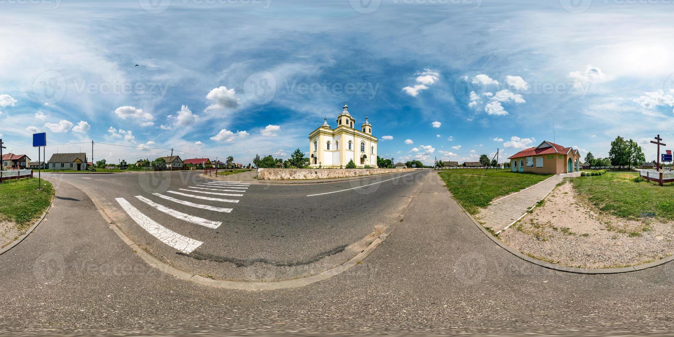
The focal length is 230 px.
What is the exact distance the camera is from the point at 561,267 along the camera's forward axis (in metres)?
3.56

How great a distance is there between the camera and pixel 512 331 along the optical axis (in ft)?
8.72

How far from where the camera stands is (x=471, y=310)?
2.74m

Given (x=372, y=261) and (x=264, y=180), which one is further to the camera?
(x=264, y=180)

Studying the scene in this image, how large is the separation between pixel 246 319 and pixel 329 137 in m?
49.1

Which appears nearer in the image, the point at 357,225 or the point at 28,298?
the point at 28,298

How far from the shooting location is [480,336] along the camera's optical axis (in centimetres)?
265

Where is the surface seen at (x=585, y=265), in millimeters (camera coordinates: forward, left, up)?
(3591, -3979, -1556)

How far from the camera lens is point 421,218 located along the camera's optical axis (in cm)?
674

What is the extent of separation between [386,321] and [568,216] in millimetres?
6448

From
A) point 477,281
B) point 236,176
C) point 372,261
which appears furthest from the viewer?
point 236,176

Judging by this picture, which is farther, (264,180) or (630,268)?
(264,180)

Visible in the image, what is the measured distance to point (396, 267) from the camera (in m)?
3.68

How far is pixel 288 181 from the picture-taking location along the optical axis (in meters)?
20.0

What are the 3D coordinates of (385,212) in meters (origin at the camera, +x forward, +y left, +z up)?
(7.70, -1.67, -1.53)

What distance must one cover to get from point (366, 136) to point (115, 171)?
49.6 m

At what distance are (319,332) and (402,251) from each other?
2243 millimetres

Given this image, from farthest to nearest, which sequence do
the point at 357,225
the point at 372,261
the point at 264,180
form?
1. the point at 264,180
2. the point at 357,225
3. the point at 372,261

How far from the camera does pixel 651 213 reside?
17.4 ft

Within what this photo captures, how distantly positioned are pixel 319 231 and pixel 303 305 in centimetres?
270

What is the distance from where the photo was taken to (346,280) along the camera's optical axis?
3.36 m

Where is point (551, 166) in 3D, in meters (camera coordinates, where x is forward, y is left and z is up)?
(23.63, -22.63, 0.17)

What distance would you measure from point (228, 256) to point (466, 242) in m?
4.78
